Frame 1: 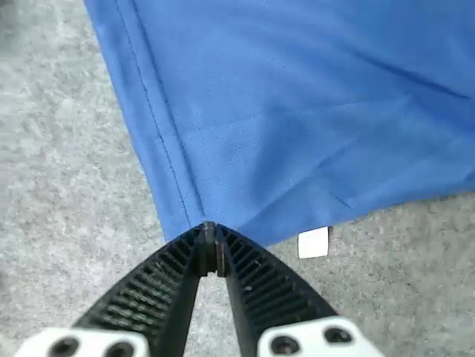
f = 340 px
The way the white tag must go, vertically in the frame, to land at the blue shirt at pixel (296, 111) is up.
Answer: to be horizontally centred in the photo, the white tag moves left.
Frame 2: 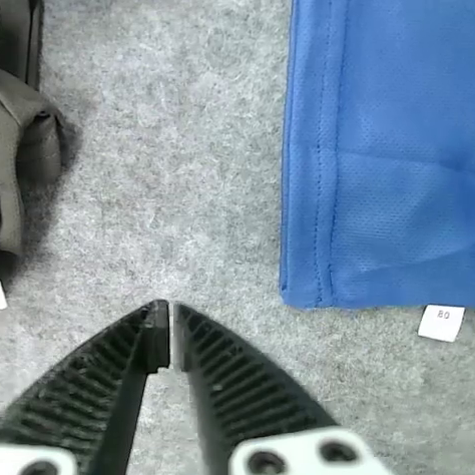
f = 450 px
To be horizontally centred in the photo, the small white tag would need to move left.
